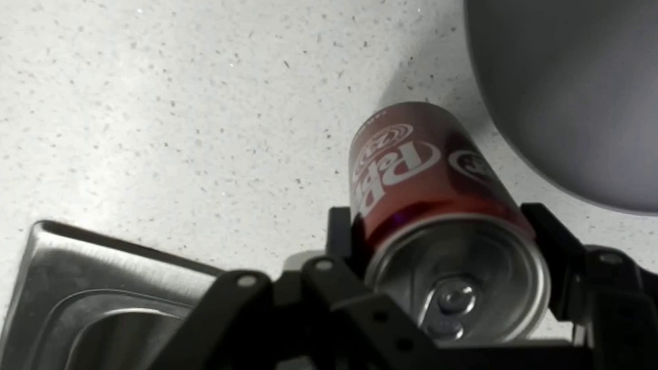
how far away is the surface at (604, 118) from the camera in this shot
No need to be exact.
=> 254mm
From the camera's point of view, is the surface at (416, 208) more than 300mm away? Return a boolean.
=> False
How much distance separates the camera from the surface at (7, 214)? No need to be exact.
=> 276mm
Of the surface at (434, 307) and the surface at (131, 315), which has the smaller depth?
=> The surface at (434, 307)
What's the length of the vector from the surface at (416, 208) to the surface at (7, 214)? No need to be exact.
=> 244mm
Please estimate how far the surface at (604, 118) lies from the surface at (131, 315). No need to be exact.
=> 303mm
